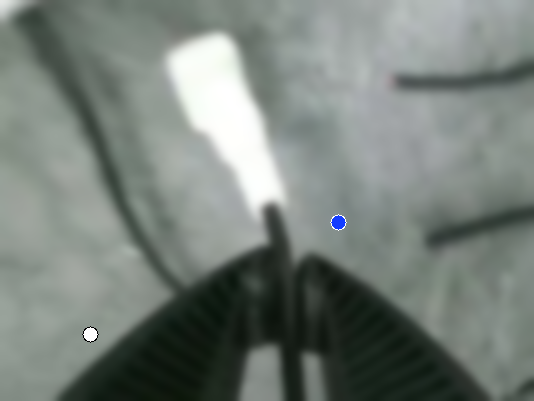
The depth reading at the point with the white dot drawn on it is 6.8in.
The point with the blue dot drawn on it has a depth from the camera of 7.0in.
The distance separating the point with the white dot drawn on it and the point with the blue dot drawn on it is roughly 2.9in.
